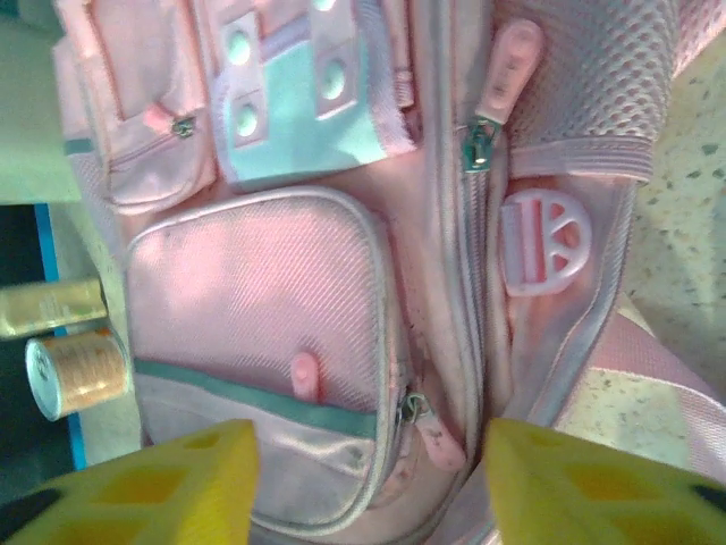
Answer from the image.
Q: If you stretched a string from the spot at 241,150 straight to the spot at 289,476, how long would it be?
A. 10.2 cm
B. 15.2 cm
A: B
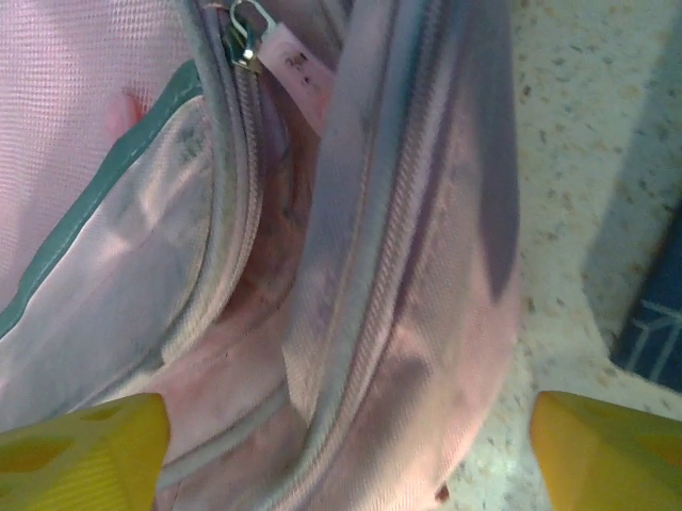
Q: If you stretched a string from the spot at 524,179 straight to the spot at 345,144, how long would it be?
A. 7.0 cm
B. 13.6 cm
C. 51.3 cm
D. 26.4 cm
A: A
